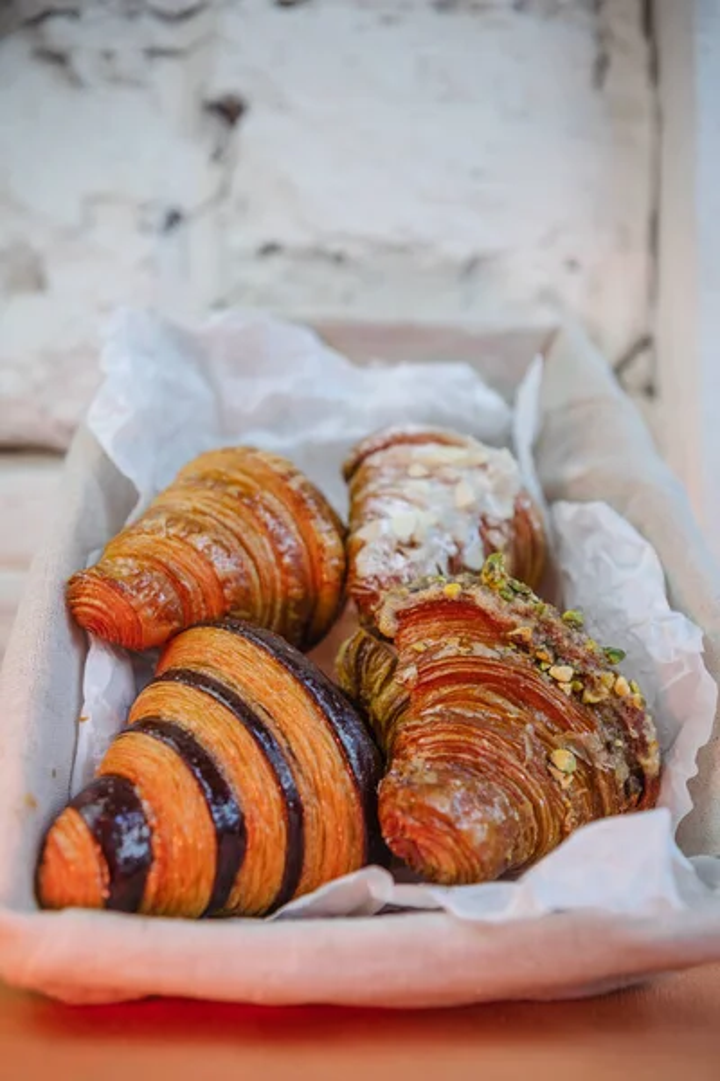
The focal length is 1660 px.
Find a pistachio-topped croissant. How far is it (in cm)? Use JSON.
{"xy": [494, 725], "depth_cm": 52.8}
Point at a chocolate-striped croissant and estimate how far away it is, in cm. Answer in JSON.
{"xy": [220, 786], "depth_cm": 51.0}
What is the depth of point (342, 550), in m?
0.646
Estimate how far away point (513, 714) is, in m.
0.533
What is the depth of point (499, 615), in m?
0.556
